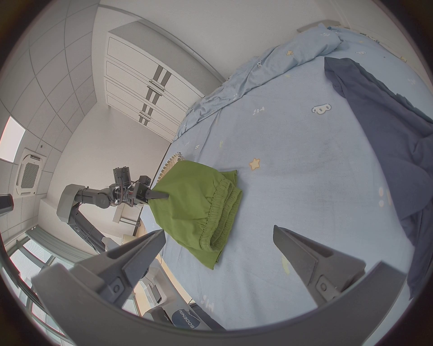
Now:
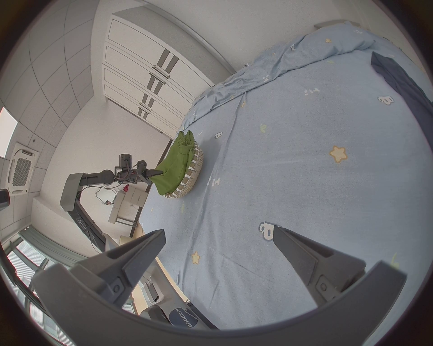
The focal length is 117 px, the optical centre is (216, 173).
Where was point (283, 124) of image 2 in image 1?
[232, 140]
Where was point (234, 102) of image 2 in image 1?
[212, 117]
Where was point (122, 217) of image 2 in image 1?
[126, 217]
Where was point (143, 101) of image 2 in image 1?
[143, 109]
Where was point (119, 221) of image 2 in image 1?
[123, 221]
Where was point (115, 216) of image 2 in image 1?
[119, 215]
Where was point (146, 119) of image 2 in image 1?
[146, 126]
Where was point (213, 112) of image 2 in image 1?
[198, 125]
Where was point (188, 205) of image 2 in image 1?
hidden
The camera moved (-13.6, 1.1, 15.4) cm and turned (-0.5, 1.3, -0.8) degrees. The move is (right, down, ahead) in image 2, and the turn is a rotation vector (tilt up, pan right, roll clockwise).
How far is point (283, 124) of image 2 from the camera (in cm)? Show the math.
In image 1: (232, 140)
Lens distortion: too large to triangulate
Depth: about 28.7 cm
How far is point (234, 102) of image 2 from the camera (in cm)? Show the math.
In image 1: (212, 117)
Lens distortion: too large to triangulate
Depth: about 57.8 cm
